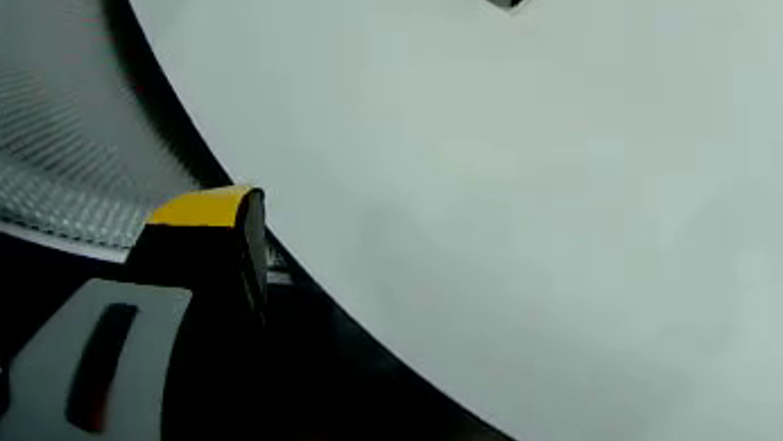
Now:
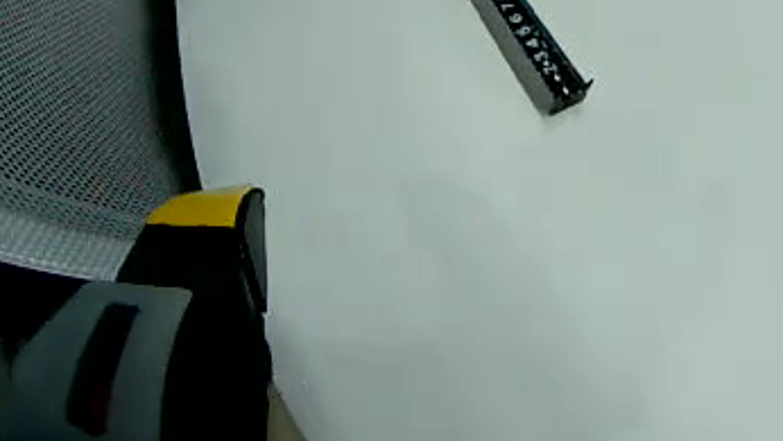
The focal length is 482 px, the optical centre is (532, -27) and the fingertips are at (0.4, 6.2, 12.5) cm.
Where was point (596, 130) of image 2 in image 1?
[551, 6]
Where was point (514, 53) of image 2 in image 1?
out of view
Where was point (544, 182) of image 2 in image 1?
[526, 52]
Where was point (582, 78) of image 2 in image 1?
out of view
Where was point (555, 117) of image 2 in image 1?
[515, 7]
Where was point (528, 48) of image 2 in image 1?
out of view
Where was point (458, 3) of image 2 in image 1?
out of view
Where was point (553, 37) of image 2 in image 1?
out of view
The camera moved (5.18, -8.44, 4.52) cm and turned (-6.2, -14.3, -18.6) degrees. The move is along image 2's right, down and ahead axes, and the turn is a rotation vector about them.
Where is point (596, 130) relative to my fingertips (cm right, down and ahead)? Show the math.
Same point in image 1: (551, 6)
Lens distortion: small
With the camera's turn undone = (551, 6) rotated by (6.2, 14.3, 18.6) degrees = (669, -21)
Parallax in y = -21 - 130 = -151 px
Pixels from centre = -21 - (-27) = 6 px
Depth = (focal length · move down - pixels from centre · move ahead) / parallax = (482 · (-8.44) - 6 · 4.52) / (-151) = (-4068.08 - 27.12) / (-151) = -4095.2 / (-151) = 27.1 cm
Right of the camera ≈ 3.7 cm
Down from the camera ≈ 9.2 cm
Offset = (right, down, depth) - fingertips = (3.7, 9.2, 27.1) - (0.4, 6.2, 12.5) = (3.3, 3.0, 14.6) cm
Would the fingertips close on that exact spot? no
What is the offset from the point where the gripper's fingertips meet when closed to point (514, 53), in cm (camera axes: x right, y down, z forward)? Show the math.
Same point in image 1: out of view, so can't triangulate
Depth ≈ 28.3 cm
Right of the camera = (x - centre x) · depth / focal length = (514 - 532) · 28.3 / 482 = -1.1 cm
Down from the camera = (y - centre y) · depth / focal length = (53 - (-27)) · 28.3 / 482 = 4.7 cm
Offset = (right, down, depth) - fingertips = (-1.1, 4.7, 28.3) - (0.4, 6.2, 12.5) = (-1.5, -1.5, 15.8) cm
Would the fingertips close on that exact spot? no
